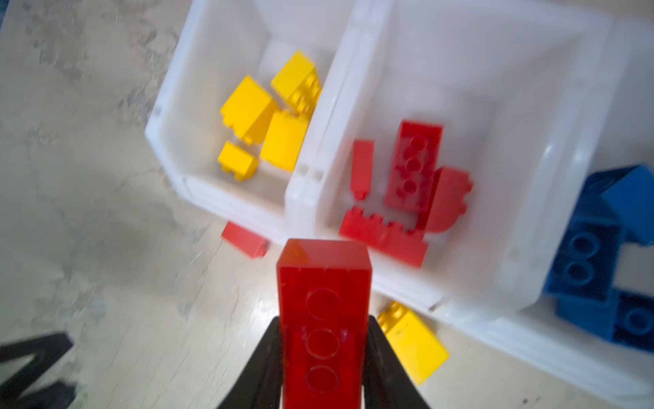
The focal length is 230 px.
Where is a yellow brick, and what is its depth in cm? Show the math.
Location: (248, 109)
Edges: (235, 133), (267, 92)
Size in pixels = sqrt((267 - 235)^2 + (133 - 92)^2) = 52 px
True size: about 4.3 cm
Depth = focal length * true size / size in pixels = 230 * 4.3 / 52 = 19.0 cm
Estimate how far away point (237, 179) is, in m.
0.23
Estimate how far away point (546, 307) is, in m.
0.18
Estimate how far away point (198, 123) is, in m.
0.19
